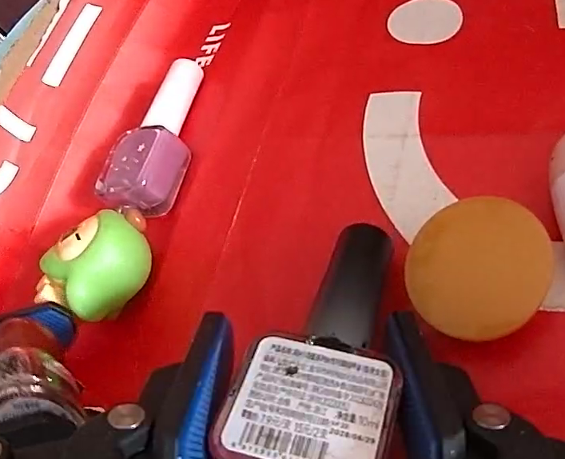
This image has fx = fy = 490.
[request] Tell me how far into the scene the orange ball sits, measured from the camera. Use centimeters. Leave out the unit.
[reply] 10.8
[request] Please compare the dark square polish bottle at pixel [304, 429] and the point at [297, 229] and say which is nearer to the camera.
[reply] dark square polish bottle at pixel [304, 429]
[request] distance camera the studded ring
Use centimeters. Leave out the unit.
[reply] not in view
